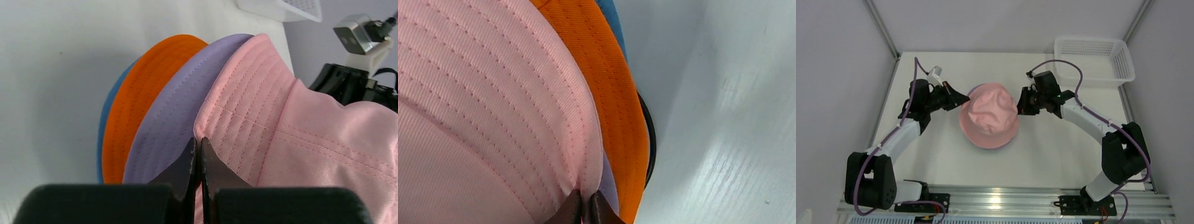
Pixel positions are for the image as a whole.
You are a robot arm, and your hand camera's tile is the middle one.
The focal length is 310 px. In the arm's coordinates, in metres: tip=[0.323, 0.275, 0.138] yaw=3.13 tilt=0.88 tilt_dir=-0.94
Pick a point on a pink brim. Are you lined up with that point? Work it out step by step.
Pink brim: pixel (454, 86)
Spot straight below the gripper: (612, 179)
Gap right in the image ≈ -0.038 m
Gap up in the image ≈ 0.051 m
Image right, in the arm's axes = (cos(yaw), sin(yaw)) = (cos(3.13), sin(3.13)) = (-1.000, 0.012)
Image up, in the arm's axes = (-sin(yaw), cos(yaw)) = (-0.012, -1.000)
Move = gap right × image right + gap up × image up = -0.038 × (-1.000, 0.012) + 0.051 × (-0.012, -1.000) = (0.037, -0.051) m
Goal = tip + move = (0.323, 0.275) + (0.037, -0.051) = (0.360, 0.224) m
Distance to move = √(0.037² + (-0.051)²) = 0.063 m
Lined up (within 0.02 m)? 0.063 ≥ 0.02, so no
